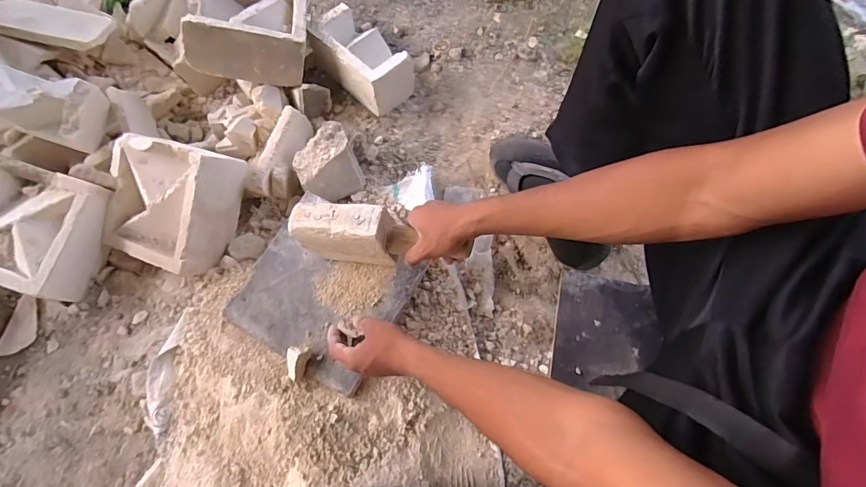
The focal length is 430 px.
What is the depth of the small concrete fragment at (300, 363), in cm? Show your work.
Edges: (299, 347), (299, 381)
Actual size ~ 4.9 cm
Size in pixels = 381 - 347 = 34 px
Depth = focal length * actual size / size in pixels = 430 * 4.9 / 34 = 62.0 cm
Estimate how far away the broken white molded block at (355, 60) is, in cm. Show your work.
Edges: (313, 19), (405, 100)
Actual size ~ 24.4 cm
Size in pixels = sqrt((405 - 313)**2 + (100 - 19)**2) = 123 px
Depth = focal length * actual size / size in pixels = 430 * 24.4 / 123 = 85.3 cm
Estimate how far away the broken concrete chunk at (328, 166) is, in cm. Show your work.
Edges: (323, 122), (355, 193)
Actual size ~ 13.8 cm
Size in pixels = sqrt((355 - 323)**2 + (193 - 122)**2) = 78 px
Depth = focal length * actual size / size in pixels = 430 * 13.8 / 78 = 76.1 cm
